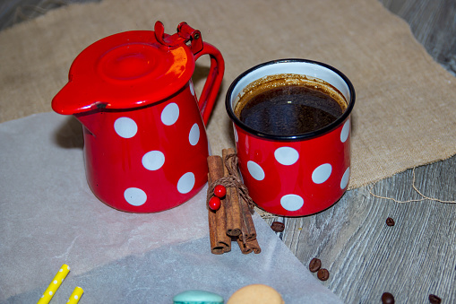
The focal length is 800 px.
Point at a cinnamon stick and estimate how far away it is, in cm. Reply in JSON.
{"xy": [219, 214], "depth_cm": 55.7}
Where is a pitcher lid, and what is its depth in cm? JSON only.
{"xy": [129, 70], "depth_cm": 54.2}
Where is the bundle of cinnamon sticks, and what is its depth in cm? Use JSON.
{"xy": [229, 212], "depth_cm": 55.4}
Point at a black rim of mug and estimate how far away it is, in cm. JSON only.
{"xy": [298, 135], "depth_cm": 52.0}
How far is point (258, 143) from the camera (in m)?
0.535
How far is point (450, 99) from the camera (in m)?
0.658
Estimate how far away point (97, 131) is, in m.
0.546
